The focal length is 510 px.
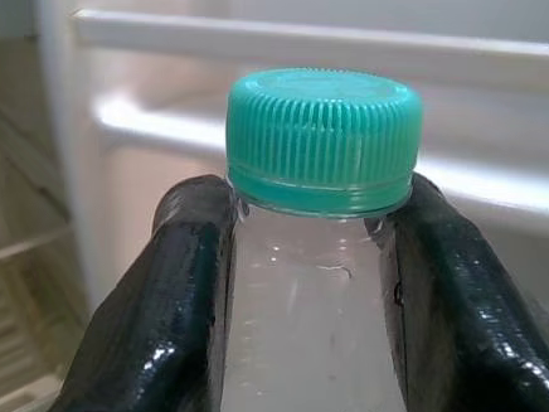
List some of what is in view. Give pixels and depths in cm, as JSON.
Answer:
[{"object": "cap", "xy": [324, 140], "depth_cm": 7.0}]

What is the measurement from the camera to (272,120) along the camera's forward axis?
0.071 meters

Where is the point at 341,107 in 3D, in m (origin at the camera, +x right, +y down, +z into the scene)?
(0.009, -0.013, 0.069)

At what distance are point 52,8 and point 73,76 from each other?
1.13 inches

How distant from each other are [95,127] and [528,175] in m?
0.176

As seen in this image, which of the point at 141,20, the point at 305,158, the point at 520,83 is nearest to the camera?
the point at 305,158

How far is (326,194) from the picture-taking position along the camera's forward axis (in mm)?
73

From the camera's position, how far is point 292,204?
7.5 cm

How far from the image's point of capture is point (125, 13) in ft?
0.654

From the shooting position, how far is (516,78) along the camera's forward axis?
141mm

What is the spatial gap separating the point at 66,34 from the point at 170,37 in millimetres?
47

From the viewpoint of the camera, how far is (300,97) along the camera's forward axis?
0.071 metres

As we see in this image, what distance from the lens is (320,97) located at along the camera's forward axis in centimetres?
7.1

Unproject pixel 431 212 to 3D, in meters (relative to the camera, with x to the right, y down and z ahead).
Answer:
(0.024, 0.001, 0.079)

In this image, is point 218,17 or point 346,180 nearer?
point 346,180

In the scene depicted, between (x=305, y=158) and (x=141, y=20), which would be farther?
(x=141, y=20)

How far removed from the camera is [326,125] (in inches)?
2.72

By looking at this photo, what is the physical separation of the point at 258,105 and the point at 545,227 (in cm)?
11.0
